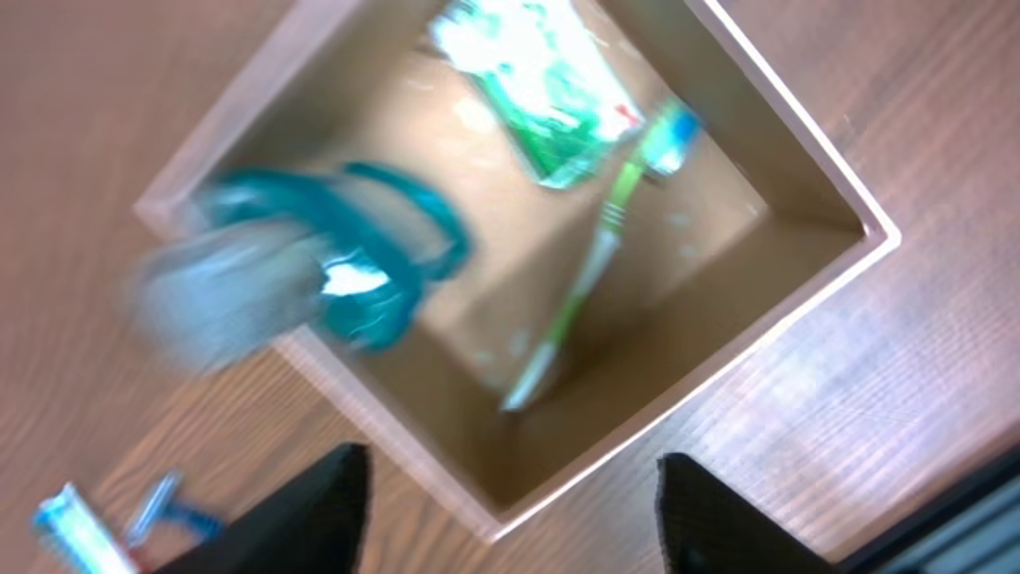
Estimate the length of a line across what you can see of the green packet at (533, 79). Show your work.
Actual span: about 5.2 cm
Edges: (494, 109), (588, 39)
Span in pixels = sqrt((588 - 494)^2 + (109 - 39)^2) = 117 px
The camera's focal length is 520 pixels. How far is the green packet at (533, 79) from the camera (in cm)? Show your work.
Distance = focal length * actual span / span in pixels = 520 * 5.2 / 117 = 23.1 cm
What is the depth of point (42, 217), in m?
0.31
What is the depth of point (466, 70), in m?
0.24
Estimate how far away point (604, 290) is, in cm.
28.6
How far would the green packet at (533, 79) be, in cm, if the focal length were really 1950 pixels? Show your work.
Distance = focal length * actual span / span in pixels = 1950 * 5.2 / 117 = 86.7 cm
